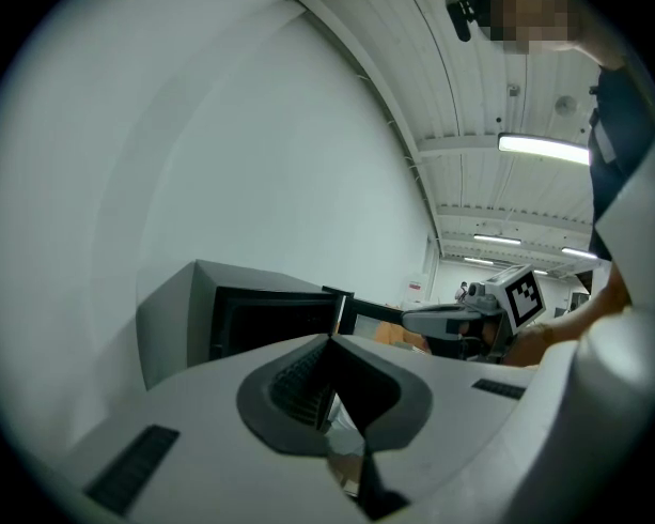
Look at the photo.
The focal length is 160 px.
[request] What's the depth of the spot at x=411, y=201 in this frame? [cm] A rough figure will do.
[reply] 211
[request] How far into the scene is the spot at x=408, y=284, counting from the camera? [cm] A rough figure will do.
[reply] 239
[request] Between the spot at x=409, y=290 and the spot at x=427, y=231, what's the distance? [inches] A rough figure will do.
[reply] 67
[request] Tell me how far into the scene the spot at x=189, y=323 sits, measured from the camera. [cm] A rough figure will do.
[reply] 43
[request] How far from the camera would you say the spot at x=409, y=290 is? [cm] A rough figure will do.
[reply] 236
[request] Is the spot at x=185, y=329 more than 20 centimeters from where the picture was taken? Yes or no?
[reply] yes
